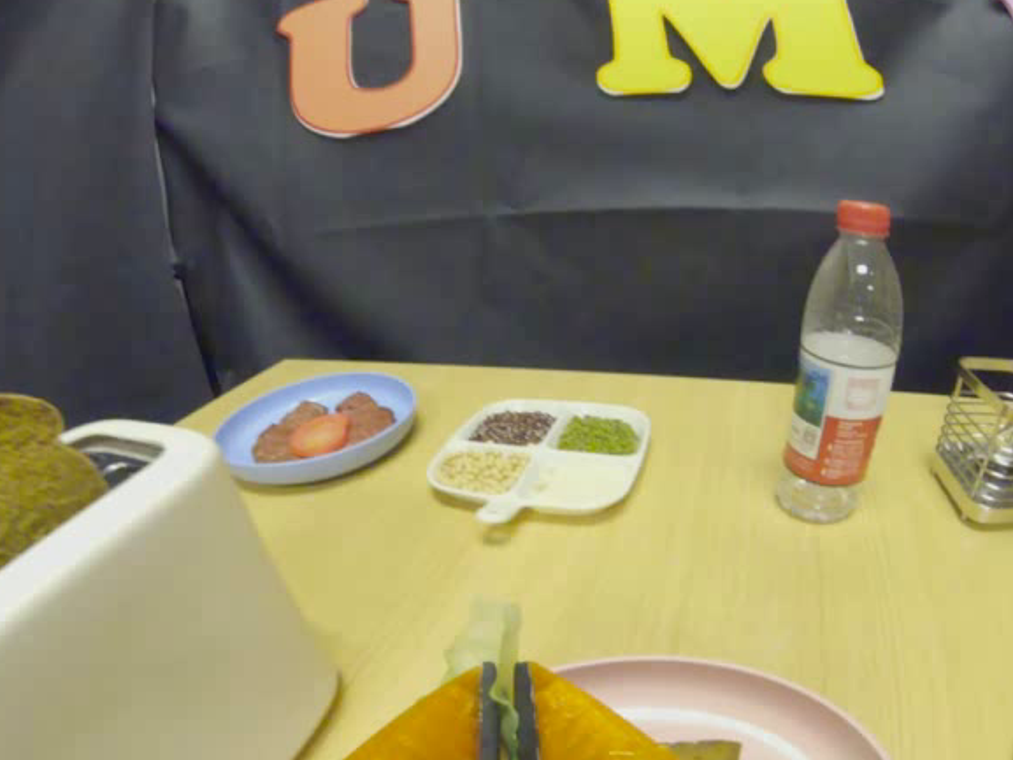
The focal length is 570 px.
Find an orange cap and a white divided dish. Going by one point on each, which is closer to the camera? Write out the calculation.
Orange cap: pixel (866, 215), depth ≈ 25.4 cm
White divided dish: pixel (576, 483), depth ≈ 40.3 cm
Comparison: 25.4 < 40.3
Closer: orange cap
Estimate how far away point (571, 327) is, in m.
0.720
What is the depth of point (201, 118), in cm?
67.2
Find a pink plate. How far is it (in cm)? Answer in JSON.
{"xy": [687, 697], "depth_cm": 21.5}
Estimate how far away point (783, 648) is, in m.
0.251
